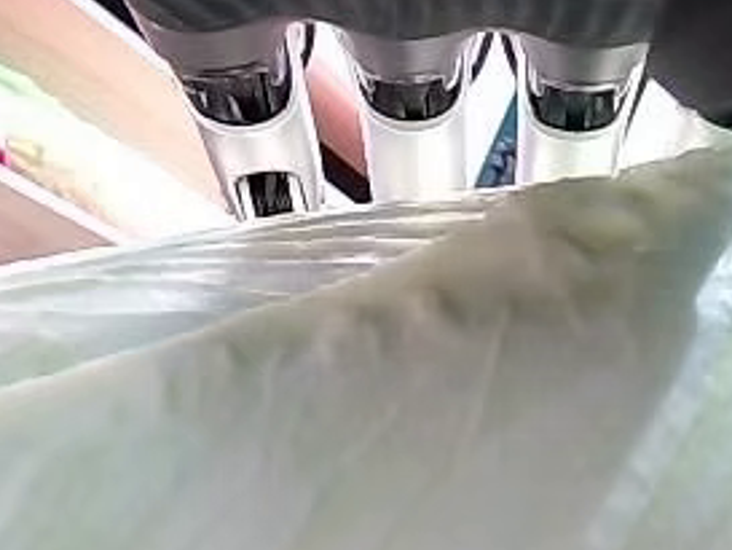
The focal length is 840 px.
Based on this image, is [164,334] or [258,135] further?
[258,135]

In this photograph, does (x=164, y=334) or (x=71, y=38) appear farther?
(x=71, y=38)

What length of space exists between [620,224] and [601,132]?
0.126 ft

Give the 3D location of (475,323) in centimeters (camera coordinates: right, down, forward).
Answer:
(1.2, 0.5, 9.1)

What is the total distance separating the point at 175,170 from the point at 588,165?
632 millimetres

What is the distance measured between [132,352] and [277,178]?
5.1cm

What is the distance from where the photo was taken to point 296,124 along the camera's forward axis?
0.133 m

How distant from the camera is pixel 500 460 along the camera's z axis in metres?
0.084

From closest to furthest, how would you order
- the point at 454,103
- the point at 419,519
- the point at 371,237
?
the point at 419,519 < the point at 371,237 < the point at 454,103

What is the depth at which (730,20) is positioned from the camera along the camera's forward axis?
65mm

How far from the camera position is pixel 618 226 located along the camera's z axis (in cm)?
9.7

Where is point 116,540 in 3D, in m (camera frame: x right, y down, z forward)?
(-0.024, 0.026, 0.083)

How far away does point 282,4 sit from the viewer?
0.106 metres

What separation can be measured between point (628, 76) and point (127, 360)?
77 mm

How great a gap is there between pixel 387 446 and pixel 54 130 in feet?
1.883

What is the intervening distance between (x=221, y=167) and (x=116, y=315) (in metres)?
0.047

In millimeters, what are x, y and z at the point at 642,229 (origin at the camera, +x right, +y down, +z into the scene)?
(32, -5, 96)

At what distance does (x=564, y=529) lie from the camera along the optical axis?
81mm

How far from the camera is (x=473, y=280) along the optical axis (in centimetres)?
9.5

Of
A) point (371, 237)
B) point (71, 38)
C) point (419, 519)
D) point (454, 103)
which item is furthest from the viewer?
point (71, 38)

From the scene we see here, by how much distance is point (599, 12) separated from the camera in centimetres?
9.0

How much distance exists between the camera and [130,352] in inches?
3.70

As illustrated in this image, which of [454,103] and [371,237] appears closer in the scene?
[371,237]
